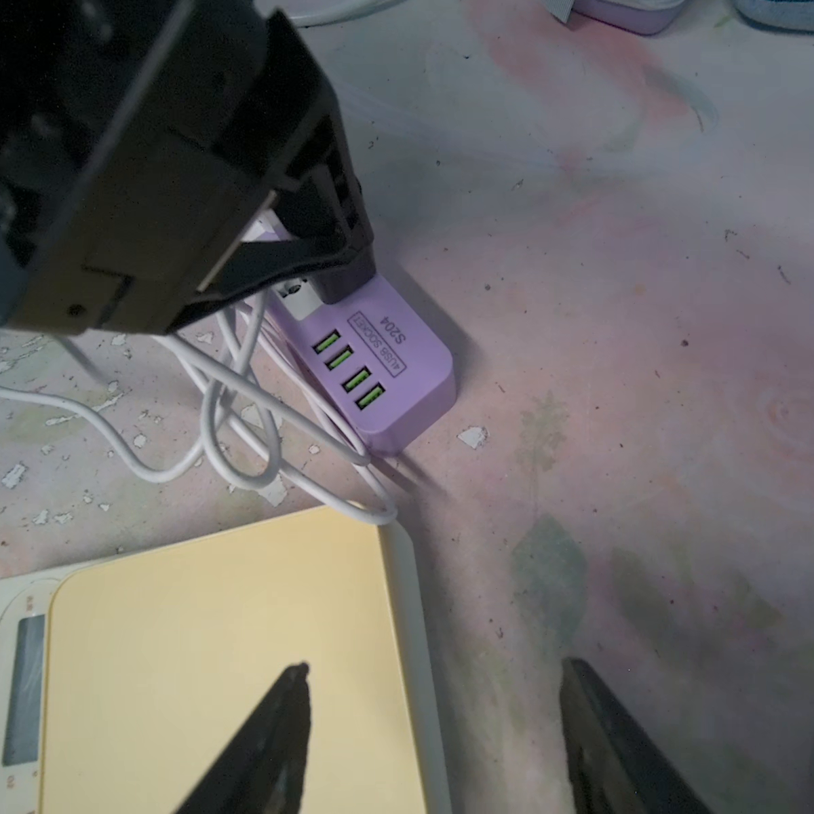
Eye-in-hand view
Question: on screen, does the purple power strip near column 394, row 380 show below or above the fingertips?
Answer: above

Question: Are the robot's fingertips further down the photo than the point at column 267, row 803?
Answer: nope

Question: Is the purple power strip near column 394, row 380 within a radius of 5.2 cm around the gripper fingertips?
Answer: nope

